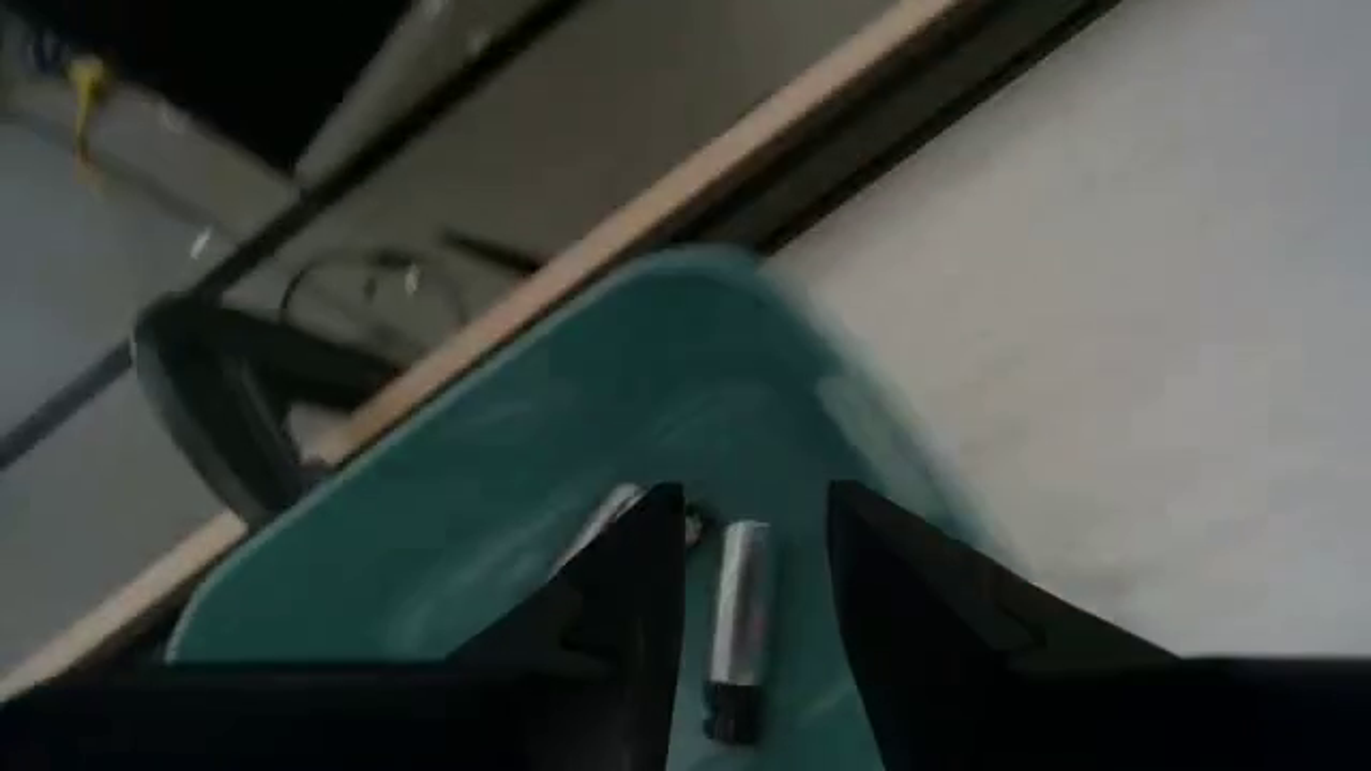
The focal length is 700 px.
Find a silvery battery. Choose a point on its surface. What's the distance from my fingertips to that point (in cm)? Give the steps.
Where the fingertips would meet: pixel (754, 513), depth ≈ 11.0 cm
Silvery battery: pixel (737, 622), depth ≈ 15.5 cm
Ahead = object depth - fingertip depth = 15.5 - 11.0 = 4.5 cm
Right of the fingertips ≈ 0.1 cm
Down from the fingertips ≈ 3.2 cm
Distance = √(ahead² + right² + down²) = √(4.5² + 0.1² + 3.2²) = 5.5 cm
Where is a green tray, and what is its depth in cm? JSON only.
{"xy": [536, 472], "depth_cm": 17.4}
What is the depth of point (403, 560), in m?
0.17
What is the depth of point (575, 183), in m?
1.19
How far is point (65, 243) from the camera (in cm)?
152.2
